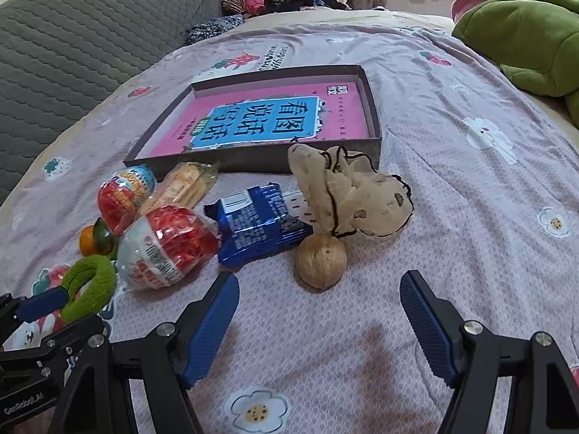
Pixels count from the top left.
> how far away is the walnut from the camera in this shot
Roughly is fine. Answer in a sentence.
I'd estimate 16 centimetres.
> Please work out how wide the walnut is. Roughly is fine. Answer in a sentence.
It's about 3 centimetres across.
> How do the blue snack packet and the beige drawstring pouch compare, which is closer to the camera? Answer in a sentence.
The nearer one is the beige drawstring pouch.
